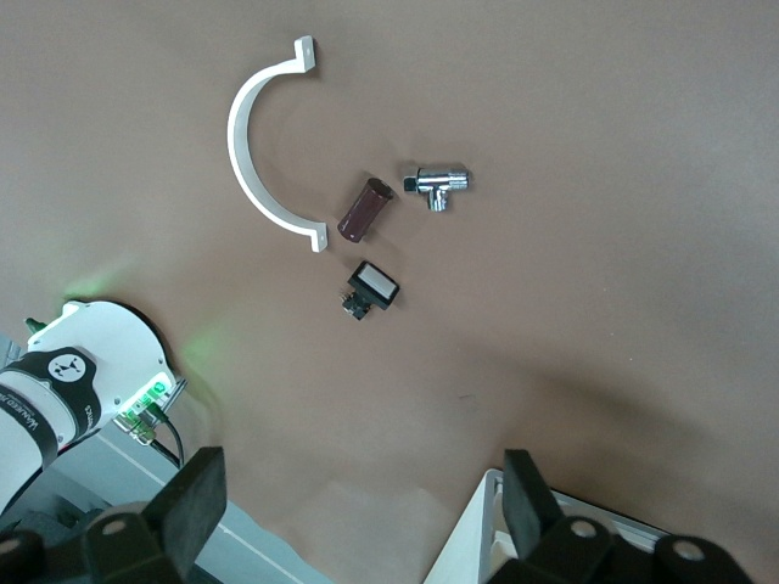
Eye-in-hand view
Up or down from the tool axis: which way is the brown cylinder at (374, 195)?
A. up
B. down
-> A
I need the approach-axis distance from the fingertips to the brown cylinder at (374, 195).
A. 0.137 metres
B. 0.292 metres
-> B
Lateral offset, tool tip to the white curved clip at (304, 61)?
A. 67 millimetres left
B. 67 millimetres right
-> A
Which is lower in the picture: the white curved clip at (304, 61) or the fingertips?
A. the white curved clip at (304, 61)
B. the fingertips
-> B
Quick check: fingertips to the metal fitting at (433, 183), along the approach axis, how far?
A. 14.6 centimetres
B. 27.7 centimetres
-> B
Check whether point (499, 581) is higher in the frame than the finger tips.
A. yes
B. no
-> B
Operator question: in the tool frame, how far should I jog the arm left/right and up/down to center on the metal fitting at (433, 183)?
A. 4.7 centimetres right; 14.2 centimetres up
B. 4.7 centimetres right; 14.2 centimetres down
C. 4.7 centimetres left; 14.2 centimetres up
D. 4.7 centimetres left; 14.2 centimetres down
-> A
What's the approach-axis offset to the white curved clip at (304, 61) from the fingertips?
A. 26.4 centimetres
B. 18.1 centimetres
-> A
